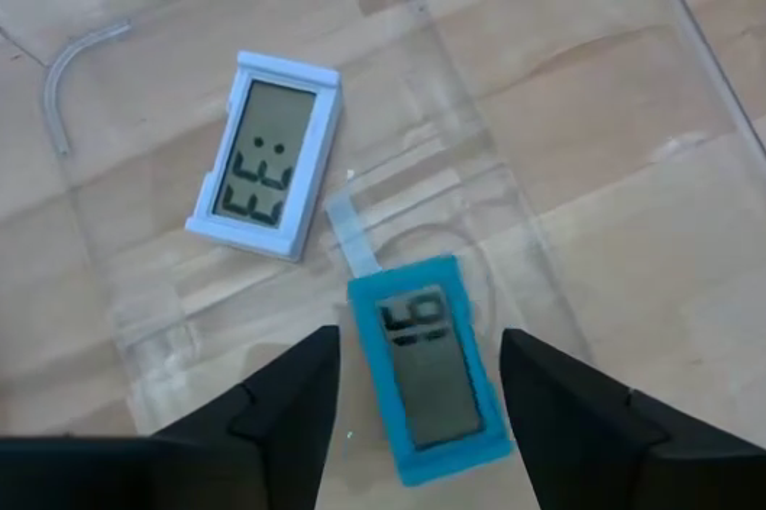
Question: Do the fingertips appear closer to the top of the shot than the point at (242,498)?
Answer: Yes.

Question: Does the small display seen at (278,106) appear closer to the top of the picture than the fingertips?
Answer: Yes.

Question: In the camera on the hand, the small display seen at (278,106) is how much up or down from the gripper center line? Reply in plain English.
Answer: A correction of 5.2 centimetres up.

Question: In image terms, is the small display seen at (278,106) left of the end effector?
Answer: Yes.

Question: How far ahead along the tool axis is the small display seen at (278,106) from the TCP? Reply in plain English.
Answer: 6.2 centimetres more.

